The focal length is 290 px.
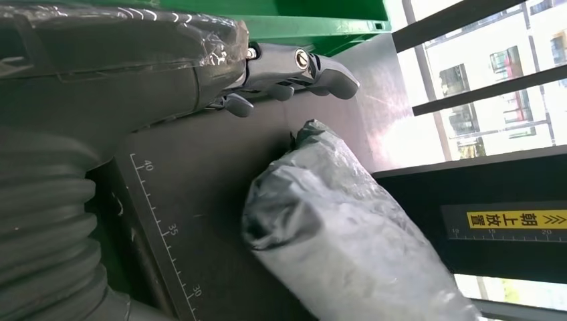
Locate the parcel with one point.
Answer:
[341,248]

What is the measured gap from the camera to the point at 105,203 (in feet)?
0.536

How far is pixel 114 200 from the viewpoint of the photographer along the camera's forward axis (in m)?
0.166
